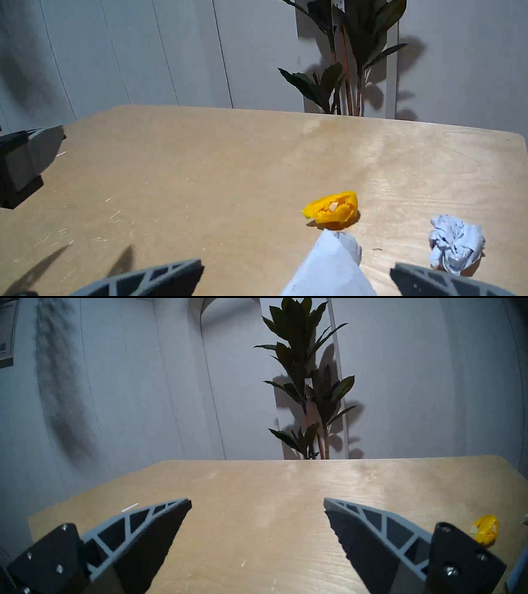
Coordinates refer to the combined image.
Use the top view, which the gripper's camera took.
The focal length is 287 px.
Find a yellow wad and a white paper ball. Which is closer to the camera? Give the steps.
Yellow wad: at (331, 211), depth ≈ 25.5 cm
White paper ball: at (456, 244), depth ≈ 19.8 cm
Depths: 19.8 < 25.5
Answer: white paper ball
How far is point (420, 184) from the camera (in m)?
0.314
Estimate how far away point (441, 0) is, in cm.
123.5
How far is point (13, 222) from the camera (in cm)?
34.0
